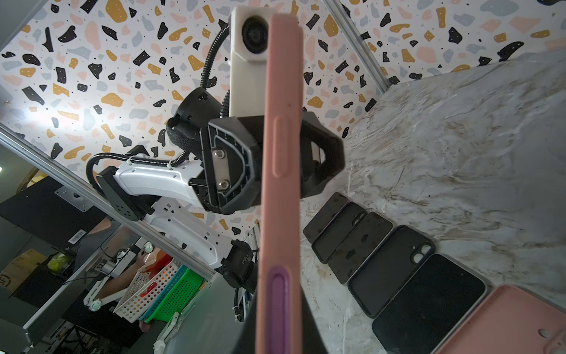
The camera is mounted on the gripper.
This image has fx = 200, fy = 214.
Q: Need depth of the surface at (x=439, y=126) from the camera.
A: 480 millimetres
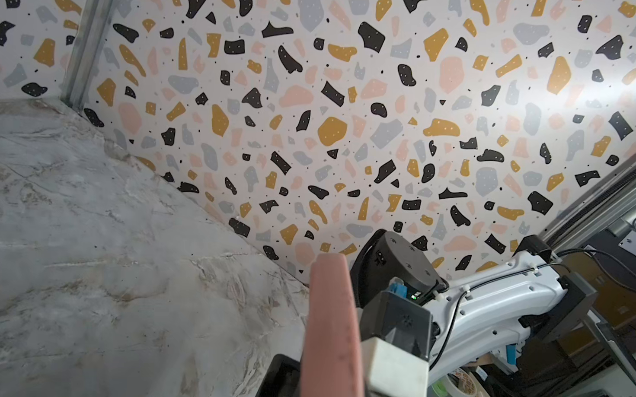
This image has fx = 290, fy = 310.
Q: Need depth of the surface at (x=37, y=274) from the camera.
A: 370 millimetres
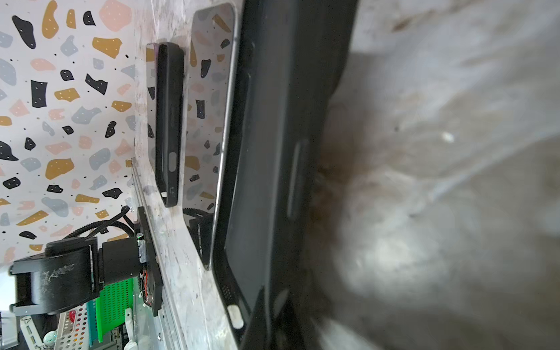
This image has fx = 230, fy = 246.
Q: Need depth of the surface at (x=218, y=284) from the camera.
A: 134 millimetres
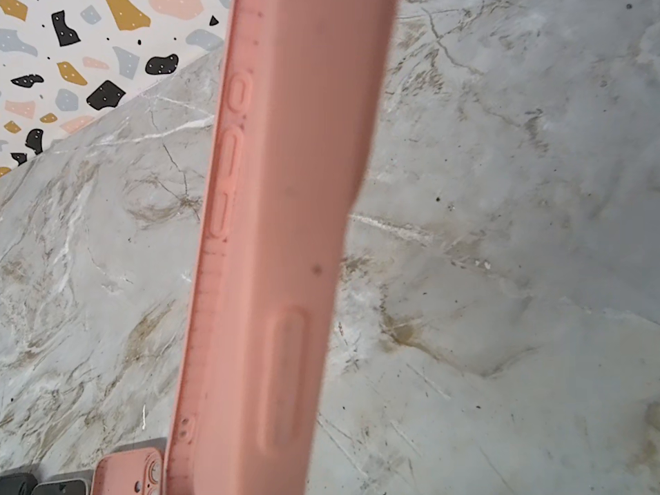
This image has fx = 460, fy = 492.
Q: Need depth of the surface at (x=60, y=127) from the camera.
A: 640 millimetres
